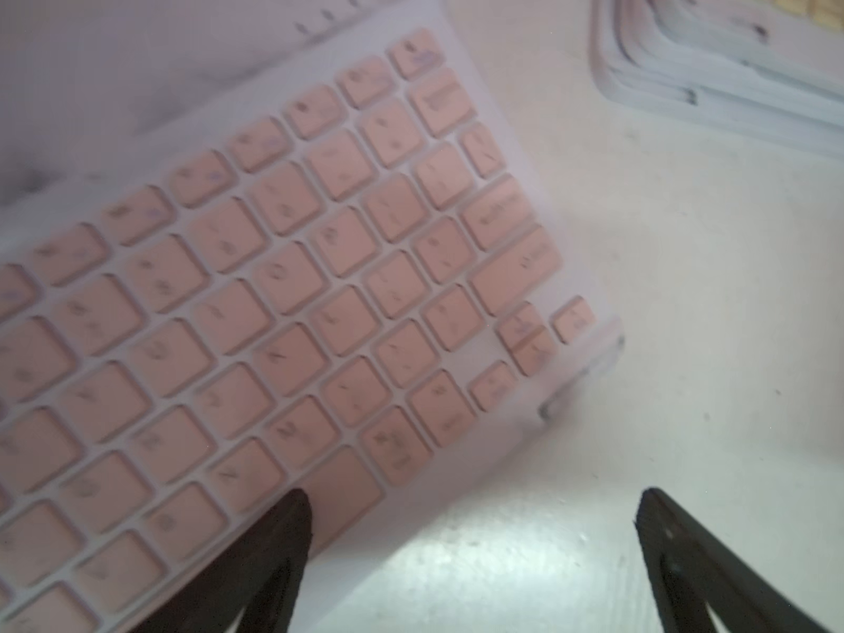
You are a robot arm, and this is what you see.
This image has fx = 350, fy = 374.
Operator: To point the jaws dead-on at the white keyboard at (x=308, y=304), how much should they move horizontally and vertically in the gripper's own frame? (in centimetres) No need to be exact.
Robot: 5 centimetres left, 4 centimetres up.
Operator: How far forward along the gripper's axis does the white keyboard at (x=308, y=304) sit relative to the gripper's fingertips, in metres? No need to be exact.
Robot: 0.03 metres.
